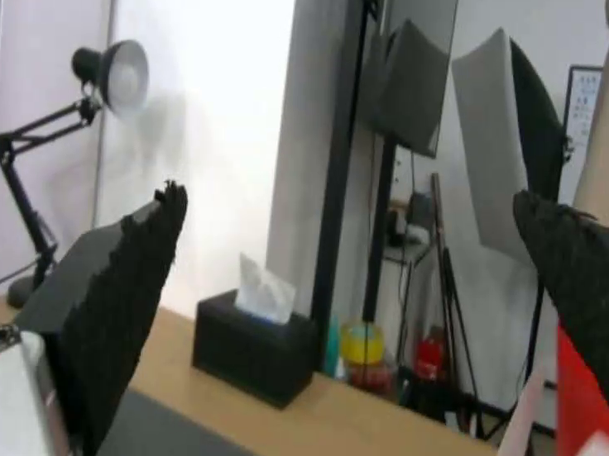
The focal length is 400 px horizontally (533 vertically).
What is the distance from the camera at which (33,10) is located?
114.3 cm

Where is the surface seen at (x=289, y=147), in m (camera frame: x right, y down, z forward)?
(-0.034, -0.139, 0.909)

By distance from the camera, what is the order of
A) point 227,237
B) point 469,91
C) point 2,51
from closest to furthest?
point 227,237 < point 2,51 < point 469,91

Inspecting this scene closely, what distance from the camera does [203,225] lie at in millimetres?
954

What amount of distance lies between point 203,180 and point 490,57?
1.156 metres

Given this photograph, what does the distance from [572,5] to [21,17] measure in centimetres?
300.2

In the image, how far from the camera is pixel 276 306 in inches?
29.45

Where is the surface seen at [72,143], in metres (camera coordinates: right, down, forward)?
(-0.638, -0.176, 1.109)

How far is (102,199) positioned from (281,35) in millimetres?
621

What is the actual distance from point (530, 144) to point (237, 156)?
3.966 feet

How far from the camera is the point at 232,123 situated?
903mm

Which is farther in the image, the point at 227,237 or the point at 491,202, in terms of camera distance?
the point at 491,202

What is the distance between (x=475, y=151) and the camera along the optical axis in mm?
1778

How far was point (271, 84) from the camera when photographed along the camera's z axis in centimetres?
85.5

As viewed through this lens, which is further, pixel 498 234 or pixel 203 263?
pixel 498 234

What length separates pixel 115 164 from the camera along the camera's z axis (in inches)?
42.30

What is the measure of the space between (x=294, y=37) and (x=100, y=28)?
0.553 meters

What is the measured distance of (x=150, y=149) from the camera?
1.016m

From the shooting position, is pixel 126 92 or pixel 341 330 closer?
pixel 126 92

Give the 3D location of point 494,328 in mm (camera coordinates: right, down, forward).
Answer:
(1289, 511, 2666)

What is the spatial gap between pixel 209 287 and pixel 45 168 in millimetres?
609

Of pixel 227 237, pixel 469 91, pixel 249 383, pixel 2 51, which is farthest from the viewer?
pixel 469 91

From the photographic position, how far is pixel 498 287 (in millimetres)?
2638
